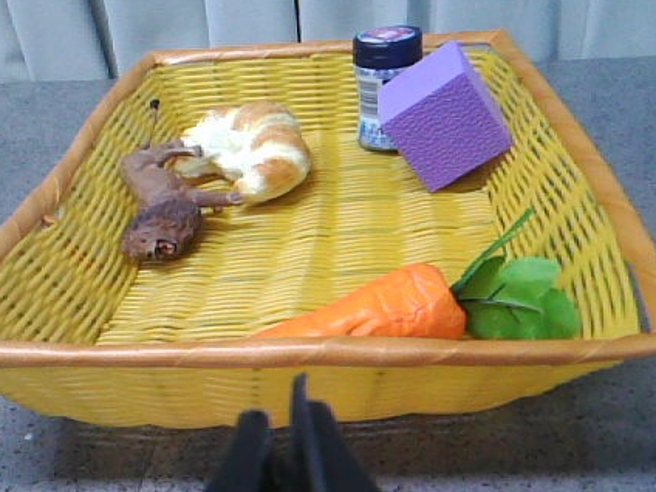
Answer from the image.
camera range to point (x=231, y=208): 20 inches
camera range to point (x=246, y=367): 11 inches
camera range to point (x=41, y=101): 28 inches
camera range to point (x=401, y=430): 13 inches
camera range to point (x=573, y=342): 11 inches
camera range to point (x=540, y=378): 11 inches
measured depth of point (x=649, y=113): 24 inches
